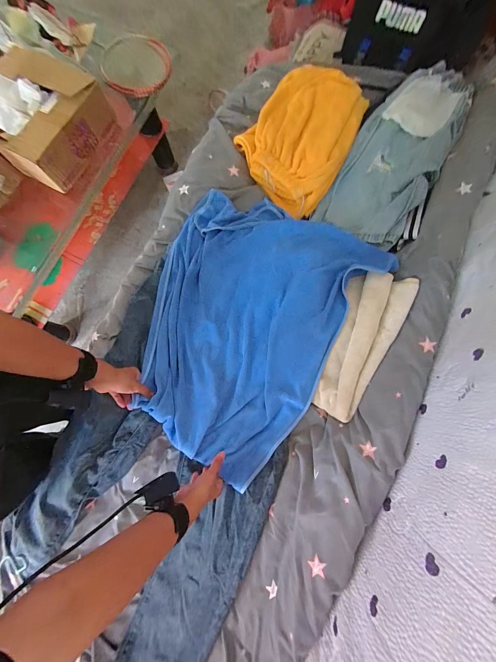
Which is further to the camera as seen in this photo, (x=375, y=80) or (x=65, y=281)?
(x=65, y=281)

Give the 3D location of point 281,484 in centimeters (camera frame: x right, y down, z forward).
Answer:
(7.0, 31.9, 56.9)

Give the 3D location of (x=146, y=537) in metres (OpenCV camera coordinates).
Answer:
(-0.142, 0.289, 0.384)

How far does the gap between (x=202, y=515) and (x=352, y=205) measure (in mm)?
813

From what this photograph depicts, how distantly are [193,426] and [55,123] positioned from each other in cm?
86.3

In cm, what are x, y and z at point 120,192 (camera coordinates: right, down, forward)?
(-53.4, -58.0, 115.0)

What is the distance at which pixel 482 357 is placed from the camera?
17.29 inches

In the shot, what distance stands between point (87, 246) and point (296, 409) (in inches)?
36.91

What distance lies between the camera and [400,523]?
44.1 centimetres

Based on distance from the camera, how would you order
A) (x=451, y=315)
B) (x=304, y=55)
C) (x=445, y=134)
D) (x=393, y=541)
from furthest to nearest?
1. (x=304, y=55)
2. (x=445, y=134)
3. (x=451, y=315)
4. (x=393, y=541)

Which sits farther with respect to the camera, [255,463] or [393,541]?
[255,463]

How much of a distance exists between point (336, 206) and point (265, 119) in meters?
0.297

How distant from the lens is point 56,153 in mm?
731

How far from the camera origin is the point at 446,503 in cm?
38.0

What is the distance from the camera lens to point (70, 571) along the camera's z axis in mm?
291

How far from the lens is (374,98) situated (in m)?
0.735

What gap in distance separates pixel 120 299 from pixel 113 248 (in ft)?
2.418

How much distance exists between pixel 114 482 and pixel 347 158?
96.0 cm

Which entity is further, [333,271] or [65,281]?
[65,281]

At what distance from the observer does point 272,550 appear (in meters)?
0.540

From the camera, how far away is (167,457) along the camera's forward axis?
0.642 m

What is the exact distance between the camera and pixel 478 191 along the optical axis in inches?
24.07

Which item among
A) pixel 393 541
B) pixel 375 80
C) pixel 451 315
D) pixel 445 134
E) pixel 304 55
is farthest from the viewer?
pixel 304 55
